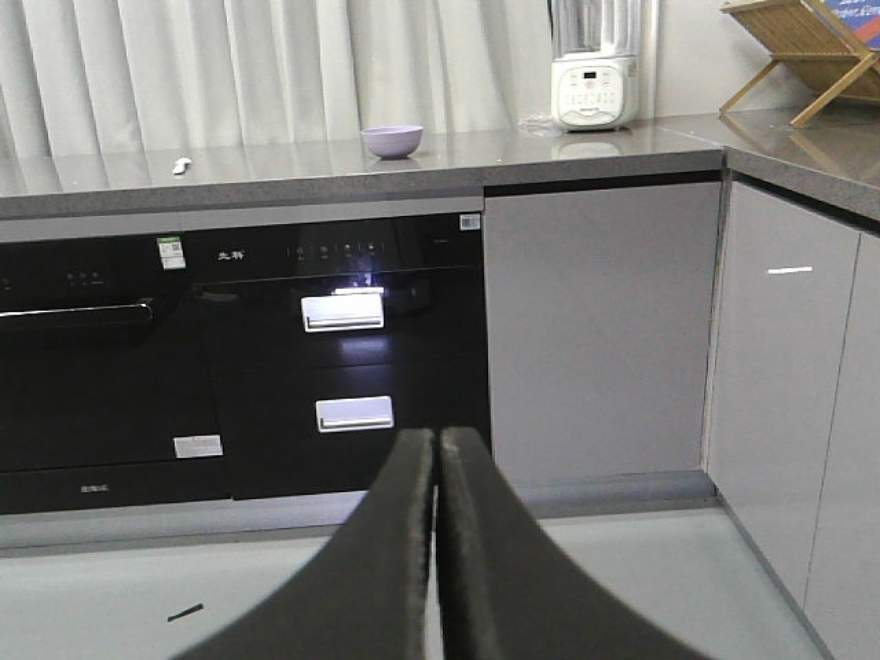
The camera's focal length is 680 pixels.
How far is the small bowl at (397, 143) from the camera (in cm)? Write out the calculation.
Actual size ~ 11.3 cm
Edge pixels: (365, 143), (420, 143)
Size in pixels = 420 - 365 = 55 px
Distance = focal length * actual size / size in pixels = 680 * 11.3 / 55 = 139.7 cm
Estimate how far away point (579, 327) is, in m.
1.411
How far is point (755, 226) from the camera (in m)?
1.195
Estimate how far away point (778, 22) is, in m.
1.527
